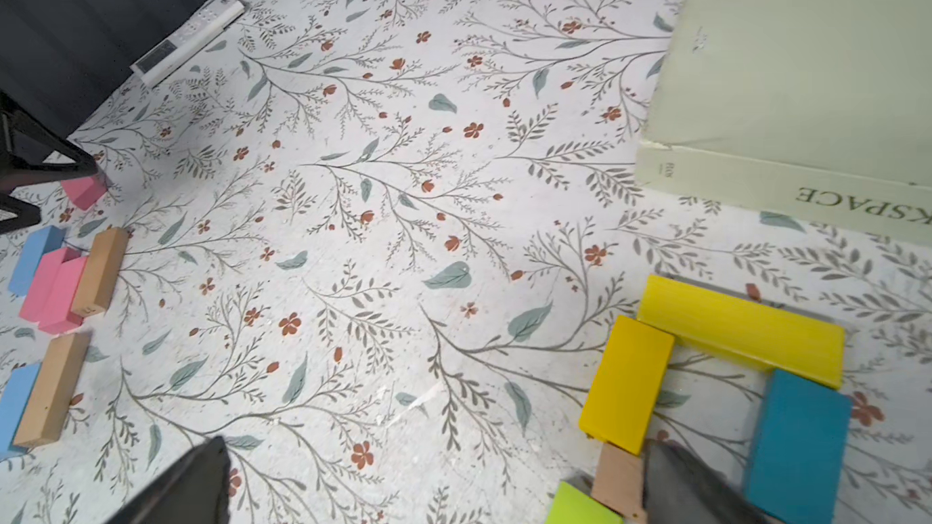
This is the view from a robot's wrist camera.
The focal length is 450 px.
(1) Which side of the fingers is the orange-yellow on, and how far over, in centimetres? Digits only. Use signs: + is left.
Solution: -9.6
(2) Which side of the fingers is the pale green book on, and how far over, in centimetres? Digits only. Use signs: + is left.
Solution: -23.6
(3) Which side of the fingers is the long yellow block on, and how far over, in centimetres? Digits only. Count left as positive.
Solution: -15.2
